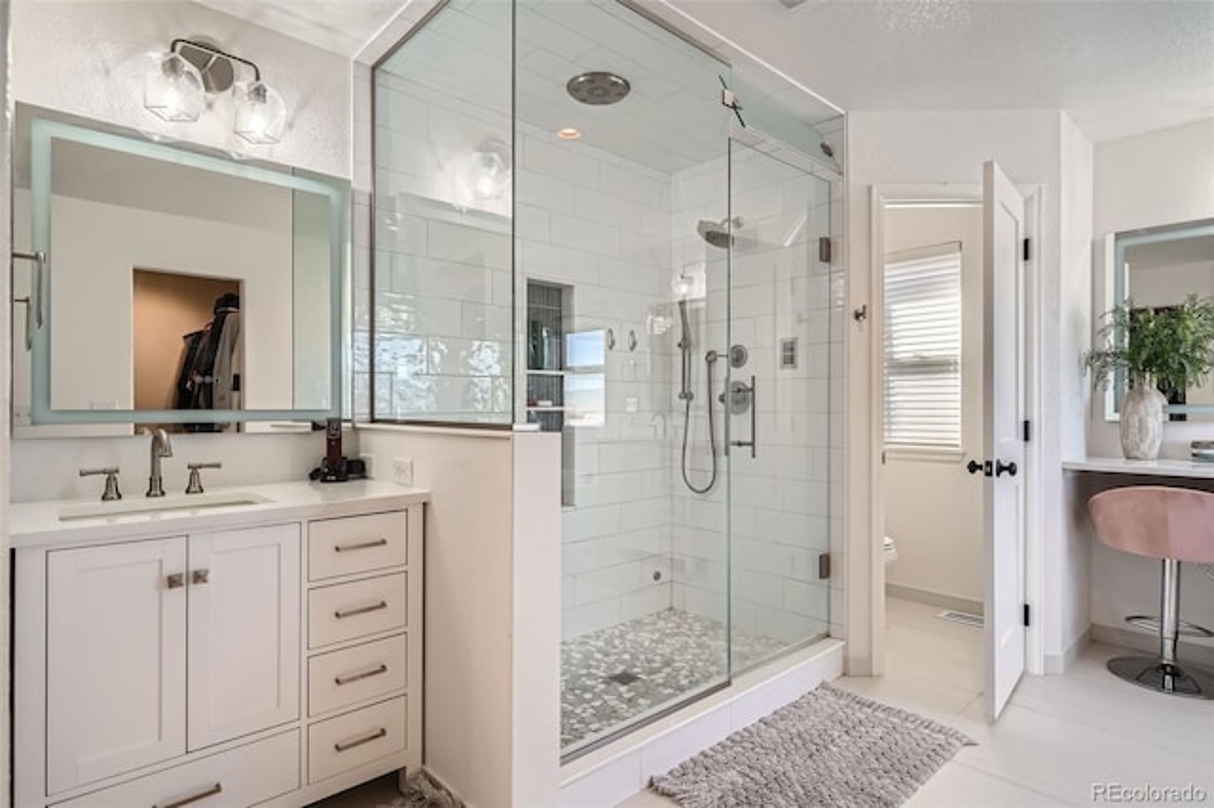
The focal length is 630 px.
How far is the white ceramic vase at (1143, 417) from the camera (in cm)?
284.4
